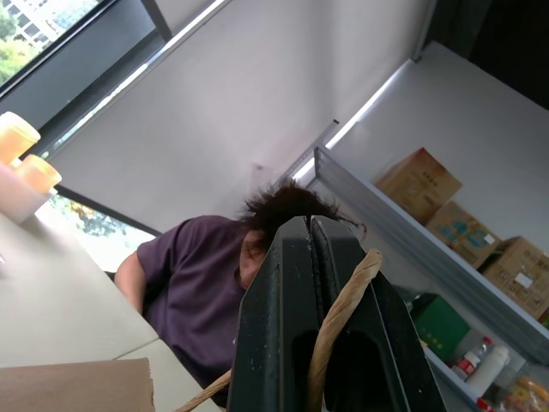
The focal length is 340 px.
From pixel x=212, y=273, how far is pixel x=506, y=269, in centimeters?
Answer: about 128.7 cm
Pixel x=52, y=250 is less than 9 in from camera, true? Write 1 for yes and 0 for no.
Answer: 0
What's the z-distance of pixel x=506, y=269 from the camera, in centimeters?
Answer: about 143.0 cm
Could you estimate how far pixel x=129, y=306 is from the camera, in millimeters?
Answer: about 609 mm
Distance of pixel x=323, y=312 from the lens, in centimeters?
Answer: about 6.2 cm
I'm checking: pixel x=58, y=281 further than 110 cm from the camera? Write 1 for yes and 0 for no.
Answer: 0
